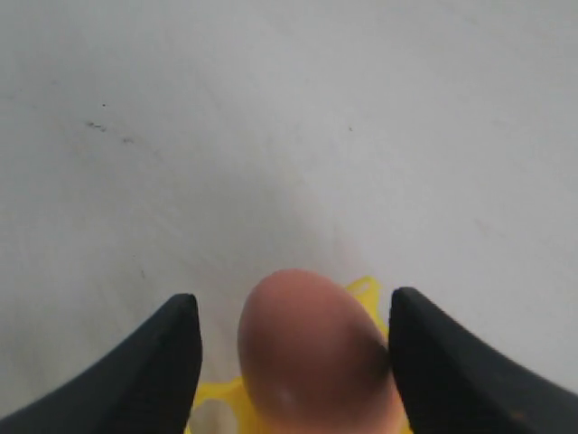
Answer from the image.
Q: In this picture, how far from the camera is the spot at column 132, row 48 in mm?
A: 315
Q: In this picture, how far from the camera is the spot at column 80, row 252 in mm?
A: 218
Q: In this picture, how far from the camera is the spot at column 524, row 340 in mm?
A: 181
